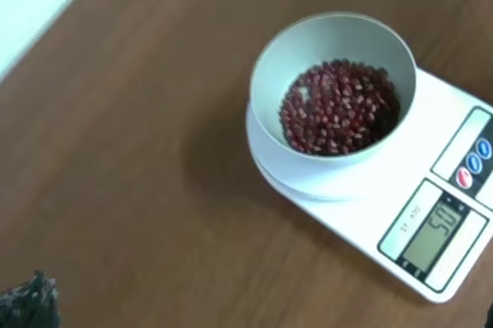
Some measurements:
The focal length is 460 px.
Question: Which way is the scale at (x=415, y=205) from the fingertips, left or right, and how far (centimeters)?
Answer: 10.3 centimeters to the right, roughly.

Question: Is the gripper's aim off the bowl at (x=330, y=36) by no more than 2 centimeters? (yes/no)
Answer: no

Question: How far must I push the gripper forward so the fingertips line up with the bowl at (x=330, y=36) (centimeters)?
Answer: That'd be 30.0 centimeters.

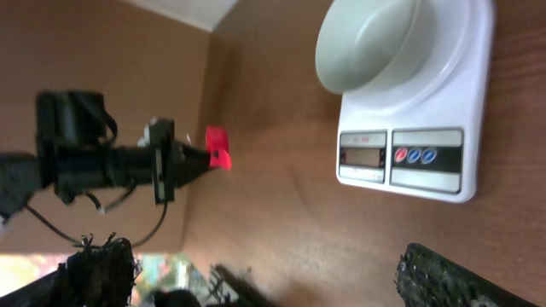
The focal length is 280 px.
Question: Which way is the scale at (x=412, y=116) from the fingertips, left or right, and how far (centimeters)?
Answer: 13.5 centimeters to the right, roughly.

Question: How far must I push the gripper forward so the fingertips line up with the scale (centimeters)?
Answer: That'd be 18.4 centimeters.

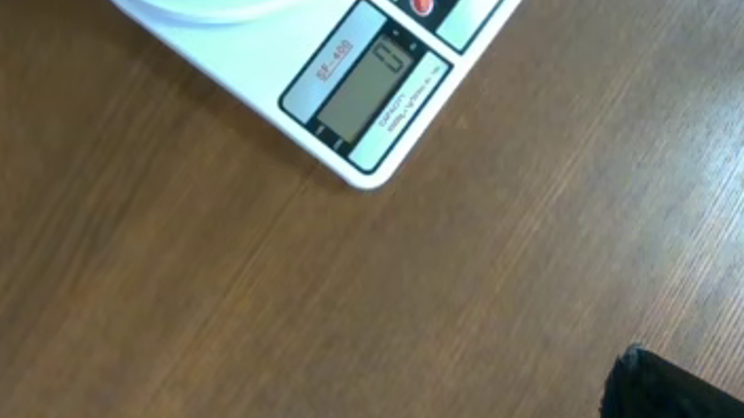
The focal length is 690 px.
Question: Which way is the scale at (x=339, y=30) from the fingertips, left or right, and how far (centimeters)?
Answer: 2.1 centimeters to the right, roughly.

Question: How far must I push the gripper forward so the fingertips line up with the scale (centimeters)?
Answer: That'd be 24.2 centimeters.

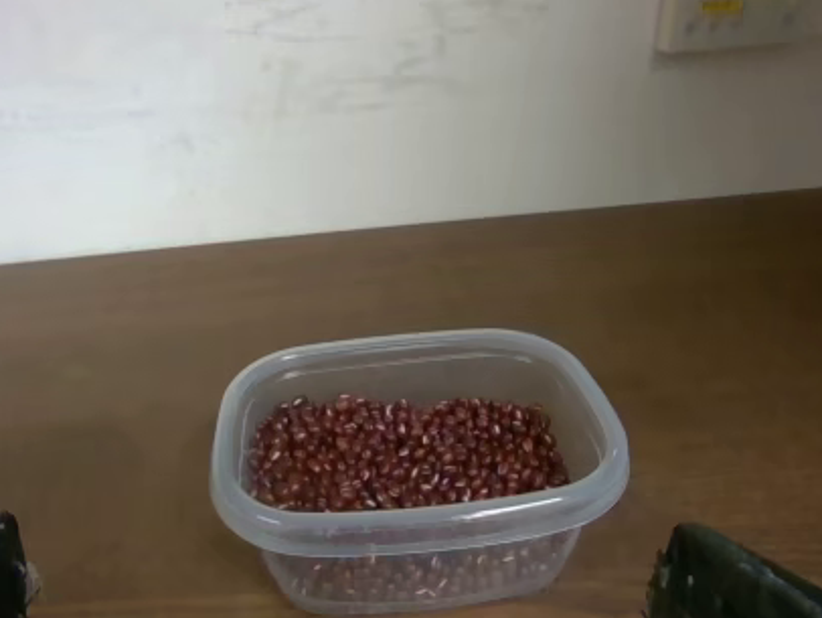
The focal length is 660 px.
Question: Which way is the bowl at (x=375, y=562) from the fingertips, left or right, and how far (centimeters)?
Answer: 0.9 centimeters to the right, roughly.

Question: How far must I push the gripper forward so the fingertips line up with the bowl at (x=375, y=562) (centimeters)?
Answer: That'd be 10.9 centimeters.

